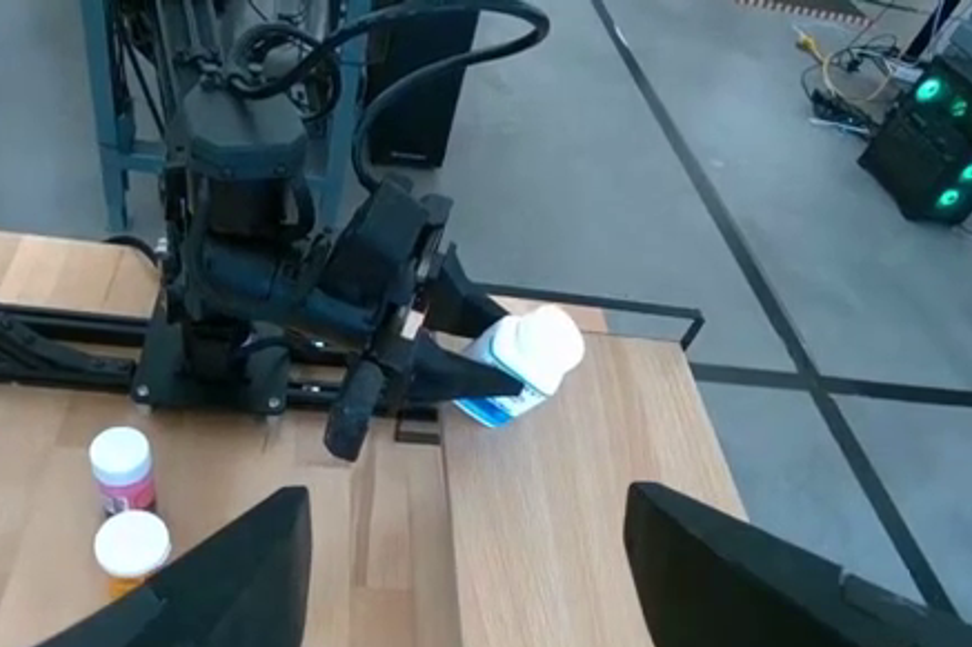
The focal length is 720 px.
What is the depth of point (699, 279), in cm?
200.4
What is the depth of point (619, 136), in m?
2.480
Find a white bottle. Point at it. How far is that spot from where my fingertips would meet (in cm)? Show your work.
Where the fingertips would meet: pixel (478, 516), depth ≈ 10.9 cm
White bottle: pixel (532, 345), depth ≈ 42.5 cm
Ahead = object depth − fingertip depth = 42.5 − 10.9 = 31.6 cm
Right of the fingertips ≈ 6.3 cm
Down from the fingertips ≈ -4.7 cm
Straight-line distance = √(ahead² + right² + down²) = √(31.6² + 6.3² + (-4.7)²) = 32.6 cm
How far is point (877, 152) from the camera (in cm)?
250.3
